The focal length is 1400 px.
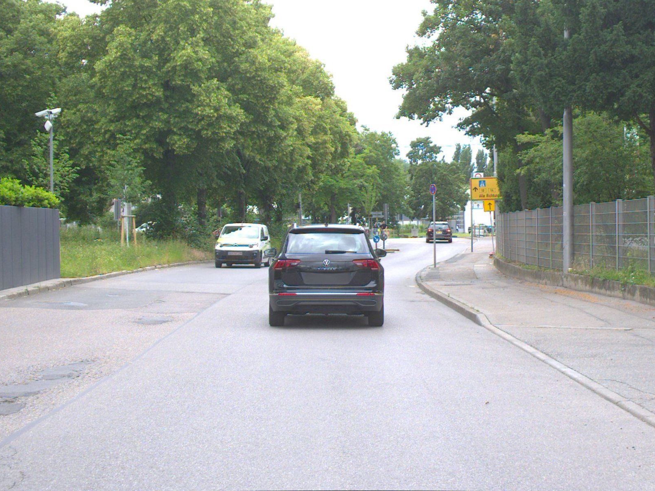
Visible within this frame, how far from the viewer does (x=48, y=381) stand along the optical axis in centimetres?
1453

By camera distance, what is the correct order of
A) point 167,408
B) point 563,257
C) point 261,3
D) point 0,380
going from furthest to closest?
point 261,3 > point 563,257 > point 0,380 > point 167,408

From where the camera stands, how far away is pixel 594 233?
95.9 ft

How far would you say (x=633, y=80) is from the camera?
27503mm

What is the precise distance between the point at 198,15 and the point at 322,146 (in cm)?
1841

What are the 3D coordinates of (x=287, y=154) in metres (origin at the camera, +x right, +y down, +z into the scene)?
(-1.86, -4.24, 65.58)

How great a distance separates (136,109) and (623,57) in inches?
1462

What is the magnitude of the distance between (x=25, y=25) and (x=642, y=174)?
129 feet

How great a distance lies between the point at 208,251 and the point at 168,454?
51814 millimetres

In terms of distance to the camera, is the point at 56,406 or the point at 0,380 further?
the point at 0,380

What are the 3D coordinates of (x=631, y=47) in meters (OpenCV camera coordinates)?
(5.89, -3.81, 27.04)

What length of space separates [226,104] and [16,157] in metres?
9.58

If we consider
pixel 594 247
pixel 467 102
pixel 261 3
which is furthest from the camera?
pixel 261 3

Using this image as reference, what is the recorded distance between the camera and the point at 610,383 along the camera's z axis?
13.9m

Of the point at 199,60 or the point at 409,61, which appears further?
the point at 199,60

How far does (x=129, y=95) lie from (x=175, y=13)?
412 cm

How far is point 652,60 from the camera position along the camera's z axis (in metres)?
27.1

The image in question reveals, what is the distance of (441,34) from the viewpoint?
4476cm

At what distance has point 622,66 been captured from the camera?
90.6 feet

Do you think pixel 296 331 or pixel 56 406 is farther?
pixel 296 331

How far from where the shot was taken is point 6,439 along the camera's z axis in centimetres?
1026

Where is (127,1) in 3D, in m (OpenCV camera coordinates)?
(-9.04, -10.96, 63.38)

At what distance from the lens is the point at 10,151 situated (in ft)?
198
